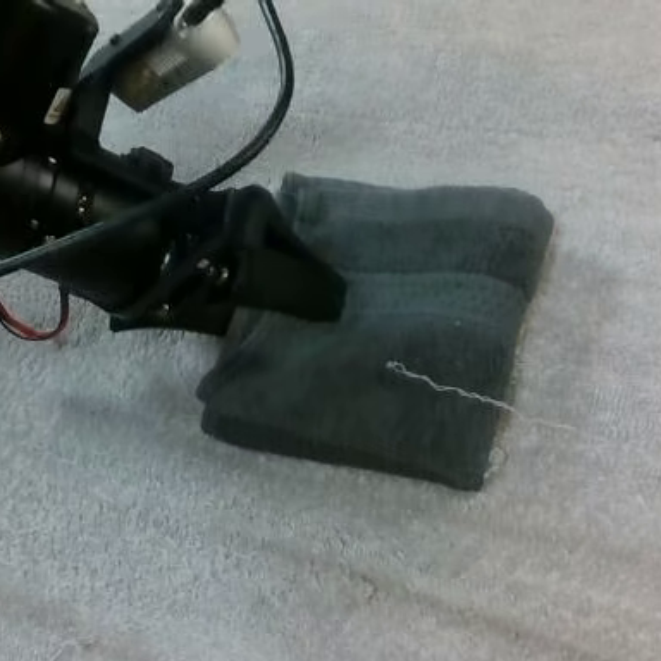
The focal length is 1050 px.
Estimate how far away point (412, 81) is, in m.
0.58
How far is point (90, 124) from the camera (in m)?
0.40
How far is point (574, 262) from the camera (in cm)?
50.9
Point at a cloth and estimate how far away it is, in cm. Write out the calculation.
Location: (438, 265)
Edge pixels: (334, 462), (408, 191)
Size in pixels = sqrt((408 - 334)^2 + (462 - 191)^2) = 281 px
Actual size: about 14.2 cm
Depth = focal length * actual size / size in pixels = 1050 * 14.2 / 281 = 53.1 cm
